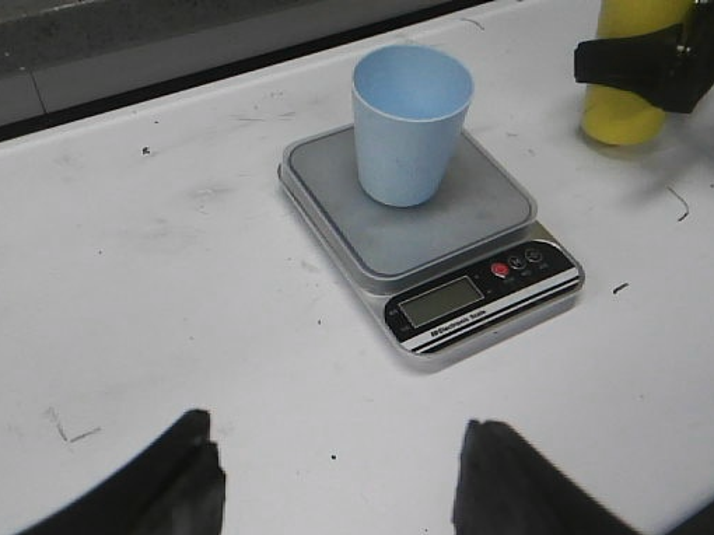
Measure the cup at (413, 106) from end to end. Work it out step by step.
Real span ≈ 10.0 cm
Edge pixels: (413, 45), (413, 205)
Span in pixels = 205 - 45 = 160 px
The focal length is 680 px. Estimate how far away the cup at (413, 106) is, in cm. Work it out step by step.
Depth = focal length · real span / span in pixels = 680 · 10.0 / 160 = 42.5 cm
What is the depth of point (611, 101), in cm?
53.5
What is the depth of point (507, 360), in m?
0.441
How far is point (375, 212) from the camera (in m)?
0.464
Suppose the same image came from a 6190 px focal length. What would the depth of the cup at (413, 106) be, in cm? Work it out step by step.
Depth = focal length · real span / span in pixels = 6190 · 10.0 / 160 = 386.9 cm
